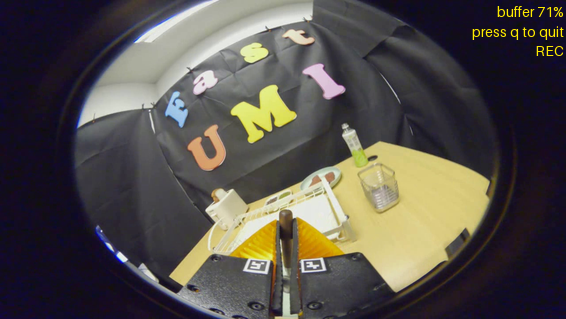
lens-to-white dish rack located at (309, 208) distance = 468 mm
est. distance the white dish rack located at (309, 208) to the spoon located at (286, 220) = 371 mm
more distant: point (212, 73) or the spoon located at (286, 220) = point (212, 73)
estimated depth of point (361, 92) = 727 mm
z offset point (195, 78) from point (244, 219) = 164 mm
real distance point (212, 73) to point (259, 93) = 479 mm
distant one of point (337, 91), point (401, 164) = point (337, 91)
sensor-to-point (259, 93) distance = 824 mm
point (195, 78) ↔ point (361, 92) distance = 1282 mm
